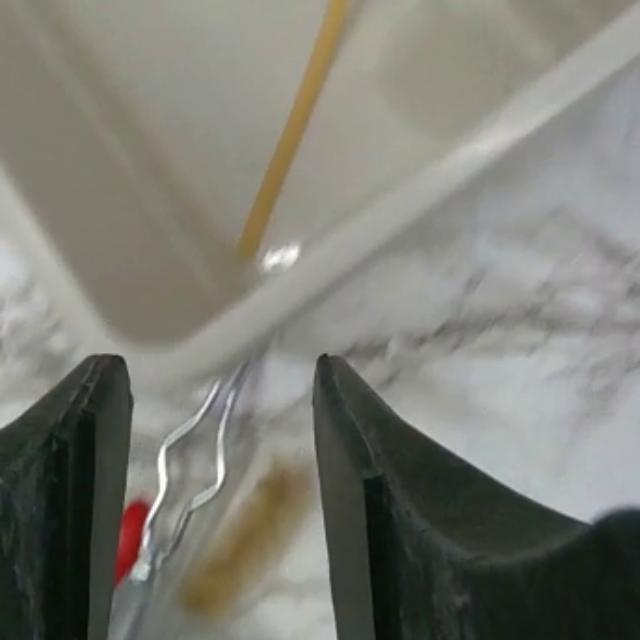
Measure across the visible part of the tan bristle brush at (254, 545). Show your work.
Real size ≈ 2.9 cm
Edges: (225, 521), (274, 561)
Apparent size = sqrt((274 - 225)^2 + (561 - 521)^2) = 63 px
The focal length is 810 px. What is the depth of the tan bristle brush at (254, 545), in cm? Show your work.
Distance from the camera = focal length * real size / apparent size = 810 * 2.9 / 63 = 37.3 cm
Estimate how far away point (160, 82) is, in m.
0.390
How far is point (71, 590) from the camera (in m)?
0.101
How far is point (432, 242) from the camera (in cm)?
35.6
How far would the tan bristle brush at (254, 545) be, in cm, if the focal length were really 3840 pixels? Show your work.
Distance from the camera = focal length * real size / apparent size = 3840 * 2.9 / 63 = 176.8 cm
